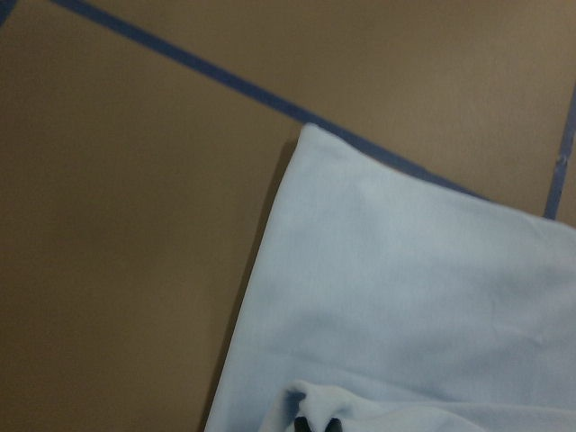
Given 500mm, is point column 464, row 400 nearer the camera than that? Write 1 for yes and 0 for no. 1
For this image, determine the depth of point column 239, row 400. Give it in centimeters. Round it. 24
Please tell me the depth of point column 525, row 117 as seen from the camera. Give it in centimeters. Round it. 32
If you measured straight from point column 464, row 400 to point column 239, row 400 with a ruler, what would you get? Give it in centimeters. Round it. 14
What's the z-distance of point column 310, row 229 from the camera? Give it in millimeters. 264
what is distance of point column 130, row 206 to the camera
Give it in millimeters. 256
